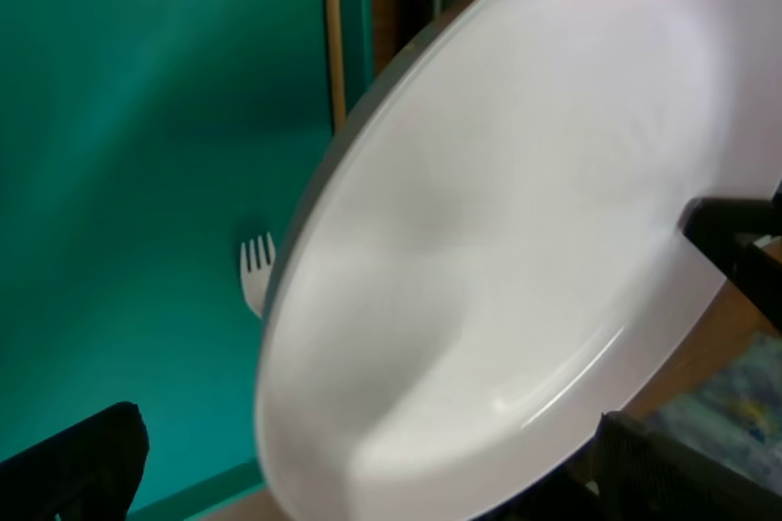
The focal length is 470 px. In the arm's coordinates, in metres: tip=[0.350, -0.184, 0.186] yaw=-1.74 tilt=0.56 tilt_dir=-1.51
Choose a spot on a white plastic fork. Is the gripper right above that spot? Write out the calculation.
White plastic fork: pixel (255, 272)
Spot straight below the gripper: (180, 223)
Offset right in the image ~ 0.037 m
Offset up in the image ~ -0.034 m
Image right, in the arm's axes = (cos(yaw), sin(yaw)) = (cos(-1.74), sin(-1.74)) = (-0.168, -0.986)
Image up, in the arm's axes = (-sin(yaw), cos(yaw)) = (0.986, -0.168)
Move = offset right * image right + offset up * image up = 0.037 * (-0.168, -0.986) + (-0.034) * (0.986, -0.168) = (-0.040, -0.031) m
Goal = tip + move = (0.350, -0.184) + (-0.040, -0.031) = (0.310, -0.215) m
Length of the move = sqrt((-0.040)**2 + (-0.031)**2) = 0.051 m
Lined up (within 0.02 m)? 0.051 >= 0.02, so no
